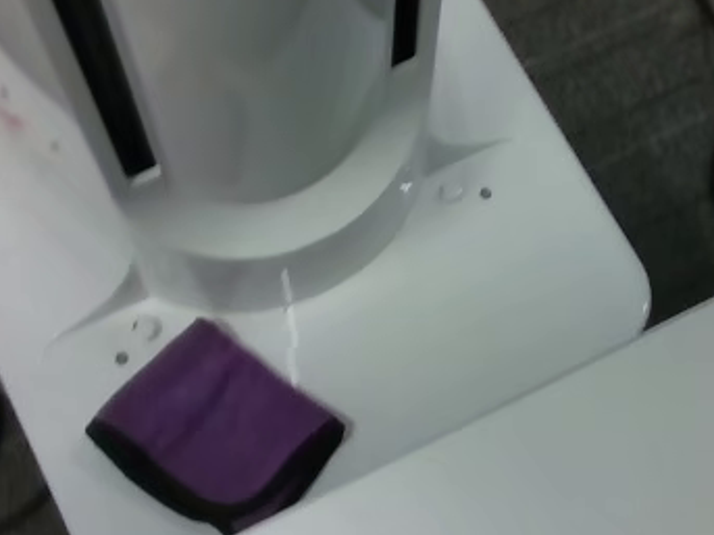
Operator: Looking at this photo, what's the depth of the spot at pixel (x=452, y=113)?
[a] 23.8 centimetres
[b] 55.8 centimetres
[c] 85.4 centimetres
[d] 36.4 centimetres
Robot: [c]
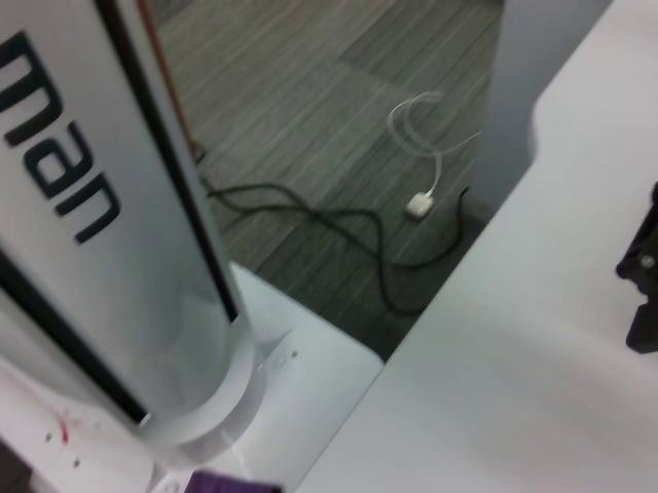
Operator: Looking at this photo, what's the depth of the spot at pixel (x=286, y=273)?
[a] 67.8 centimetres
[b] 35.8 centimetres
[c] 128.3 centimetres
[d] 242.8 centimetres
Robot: [c]
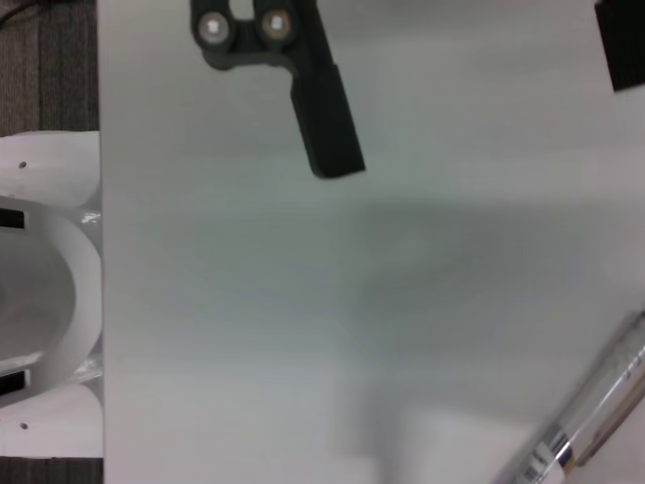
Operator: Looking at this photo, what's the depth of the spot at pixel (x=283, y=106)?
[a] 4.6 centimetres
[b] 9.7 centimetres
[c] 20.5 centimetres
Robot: [c]
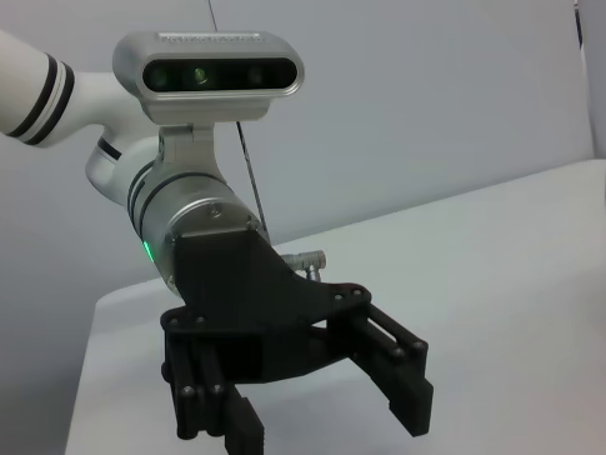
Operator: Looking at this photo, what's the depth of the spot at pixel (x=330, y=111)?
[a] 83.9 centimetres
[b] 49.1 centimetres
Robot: [a]
